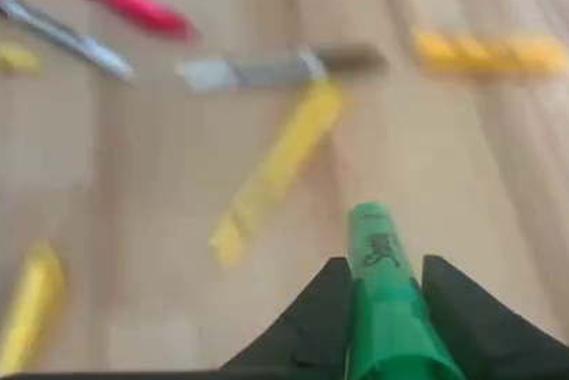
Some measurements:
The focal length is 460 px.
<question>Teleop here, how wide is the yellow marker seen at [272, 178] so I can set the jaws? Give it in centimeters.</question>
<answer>2.3 cm.</answer>
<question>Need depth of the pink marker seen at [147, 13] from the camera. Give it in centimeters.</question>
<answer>29.9 cm.</answer>
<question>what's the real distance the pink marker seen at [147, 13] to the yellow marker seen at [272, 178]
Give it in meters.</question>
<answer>0.142 m.</answer>
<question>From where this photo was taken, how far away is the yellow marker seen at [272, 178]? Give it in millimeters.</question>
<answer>275 mm.</answer>
